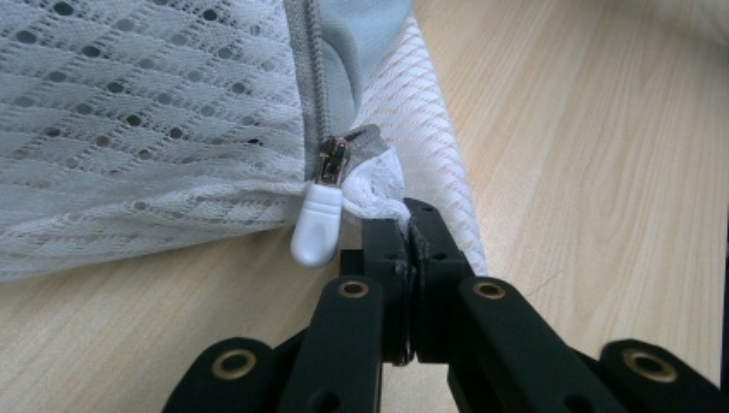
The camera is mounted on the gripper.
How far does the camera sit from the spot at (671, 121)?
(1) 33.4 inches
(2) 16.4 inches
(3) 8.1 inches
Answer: 3
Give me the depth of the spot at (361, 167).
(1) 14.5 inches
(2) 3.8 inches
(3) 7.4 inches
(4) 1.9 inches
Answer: 2
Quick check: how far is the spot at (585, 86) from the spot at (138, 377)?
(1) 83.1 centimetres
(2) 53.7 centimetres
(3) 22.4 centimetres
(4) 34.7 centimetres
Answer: 3
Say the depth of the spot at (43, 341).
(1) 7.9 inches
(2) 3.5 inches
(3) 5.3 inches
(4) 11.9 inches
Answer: 2
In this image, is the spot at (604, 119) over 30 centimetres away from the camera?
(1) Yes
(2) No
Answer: 2
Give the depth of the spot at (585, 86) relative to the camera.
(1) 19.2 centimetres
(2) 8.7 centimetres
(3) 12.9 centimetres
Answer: 1
